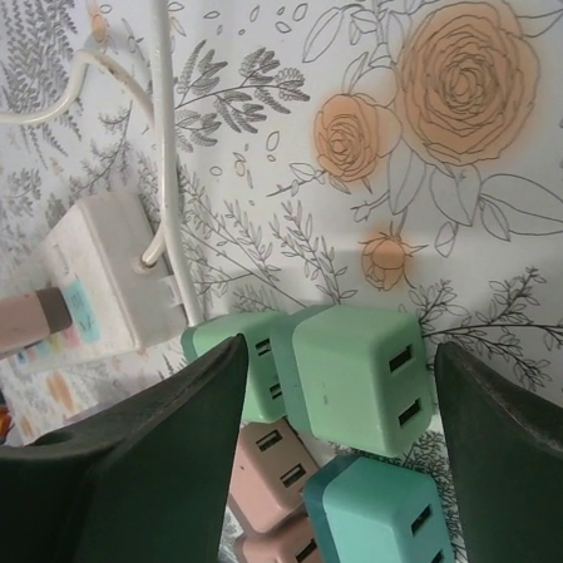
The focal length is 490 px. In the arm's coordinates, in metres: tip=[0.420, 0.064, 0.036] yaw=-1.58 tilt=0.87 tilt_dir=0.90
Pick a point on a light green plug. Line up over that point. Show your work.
Light green plug: at (357, 378)
Where the gripper would land: (341, 351)
Gap right in the image ~ 0.010 m
Gap up in the image ~ -0.004 m
Image right, in the arm's axes = (cos(yaw), sin(yaw)) = (cos(-1.58), sin(-1.58)) = (-0.009, -1.000)
Image up, in the arm's axes = (-sin(yaw), cos(yaw)) = (1.000, -0.009)
Move = gap right * image right + gap up * image up = 0.010 * (-0.009, -1.000) + (-0.004) * (1.000, -0.009) = (-0.004, -0.010) m
Goal = tip + move = (0.420, 0.064) + (-0.004, -0.010) = (0.416, 0.054) m
Distance to move = sqrt((-0.004)**2 + (-0.010)**2) = 0.011 m
Already lined up (within 0.02 m)? 0.011 < 0.02, so yes
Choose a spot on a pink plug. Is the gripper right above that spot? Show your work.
Pink plug: at (13, 325)
Where the gripper would land: (341, 351)
Gap right in the image ~ -0.212 m
Gap up in the image ~ -0.048 m, after correcting for the viewing angle (in raw pixels, the point is above the landing spot)
Image right, in the arm's axes = (cos(yaw), sin(yaw)) = (cos(-1.58), sin(-1.58)) = (-0.009, -1.000)
Image up, in the arm's axes = (-sin(yaw), cos(yaw)) = (1.000, -0.009)
Move = gap right * image right + gap up * image up = -0.212 * (-0.009, -1.000) + (-0.048) * (1.000, -0.009) = (-0.046, 0.212) m
Goal = tip + move = (0.420, 0.064) + (-0.046, 0.212) = (0.374, 0.276) m
Distance to move = sqrt((-0.046)**2 + 0.212**2) = 0.217 m
Lined up (within 0.02 m)? 0.217 >= 0.02, so no
